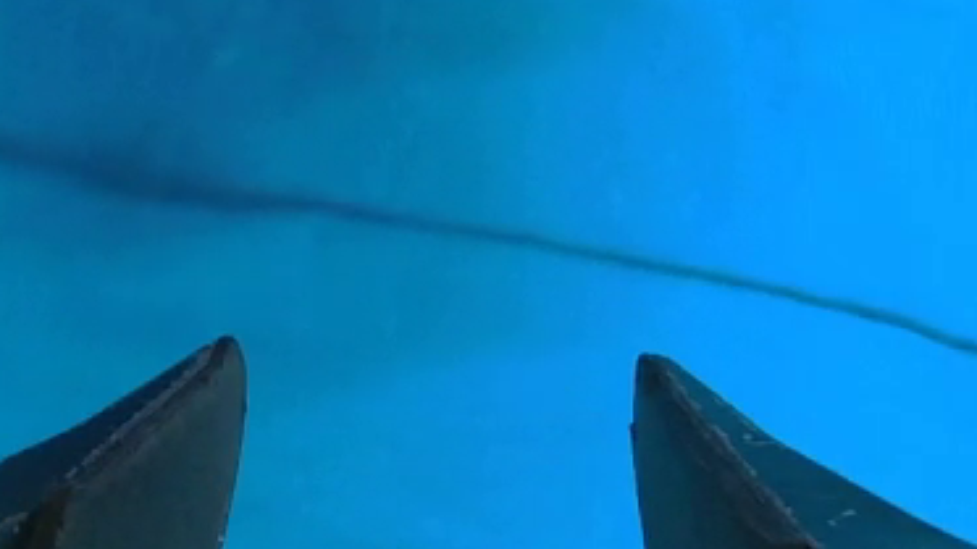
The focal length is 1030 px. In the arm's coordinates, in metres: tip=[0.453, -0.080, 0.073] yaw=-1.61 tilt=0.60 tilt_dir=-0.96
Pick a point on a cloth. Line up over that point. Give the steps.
Cloth: pixel (466, 14)
Going straight down, the gripper lands at: (299, 202)
Error right in the image ≈ 0.034 m
Error up in the image ≈ 0.031 m
Image right, in the arm's axes = (cos(yaw), sin(yaw)) = (cos(-1.61), sin(-1.61)) = (-0.039, -0.999)
Image up, in the arm's axes = (-sin(yaw), cos(yaw)) = (0.999, -0.039)
Move = error right × image right + error up × image up = 0.034 × (-0.039, -0.999) + 0.031 × (0.999, -0.039) = (0.030, -0.035) m
Target = tip + move = (0.453, -0.080) + (0.030, -0.035) = (0.483, -0.115) m
Length of the move = √(0.030² + (-0.035)²) = 0.046 m
Lined up before moving (within 0.02 m)? 0.046 ≥ 0.02, so no
